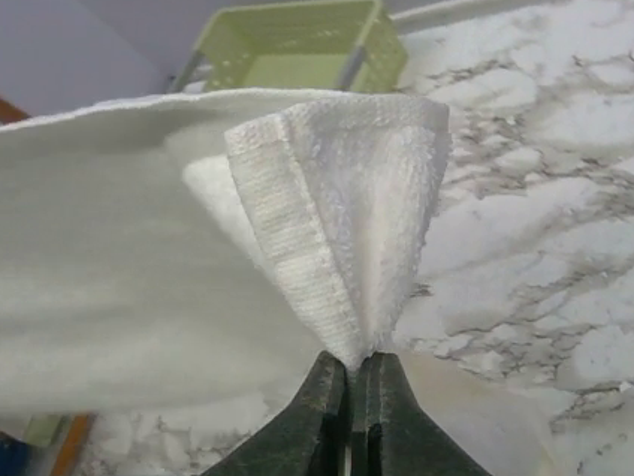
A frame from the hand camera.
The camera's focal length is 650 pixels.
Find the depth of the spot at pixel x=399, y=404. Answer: Somewhere near 10.3 cm.
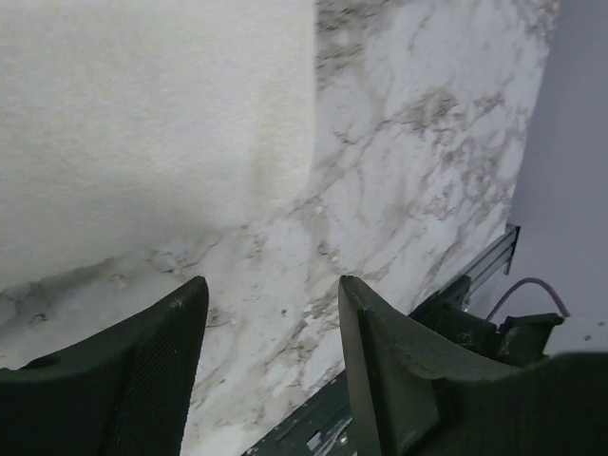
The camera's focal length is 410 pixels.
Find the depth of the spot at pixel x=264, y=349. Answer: Somewhere near 24.6 cm.
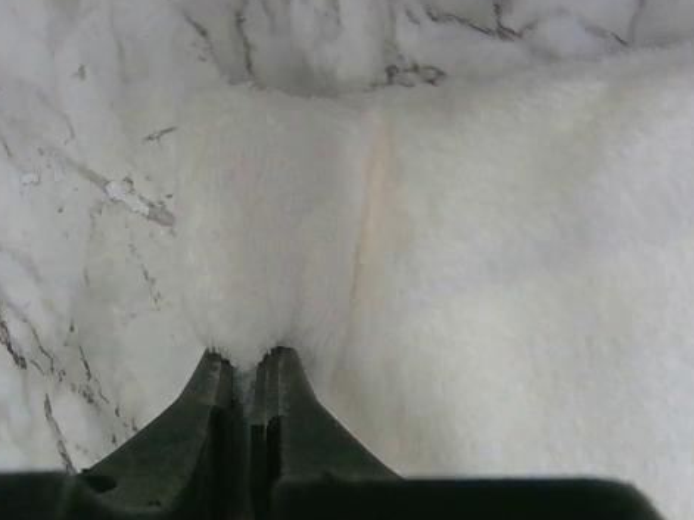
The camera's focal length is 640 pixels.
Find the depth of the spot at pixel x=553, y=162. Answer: Somewhere near 15.5 cm.
